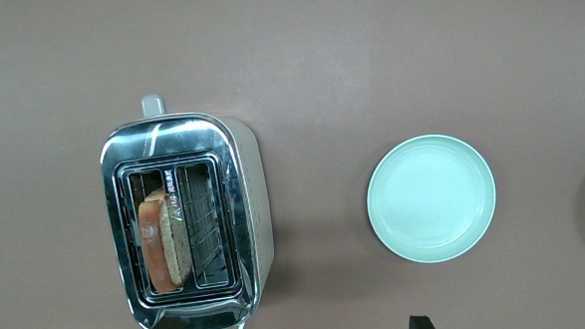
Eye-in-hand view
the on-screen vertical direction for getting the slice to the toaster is up
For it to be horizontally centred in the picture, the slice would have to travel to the right.
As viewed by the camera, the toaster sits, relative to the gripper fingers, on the left.
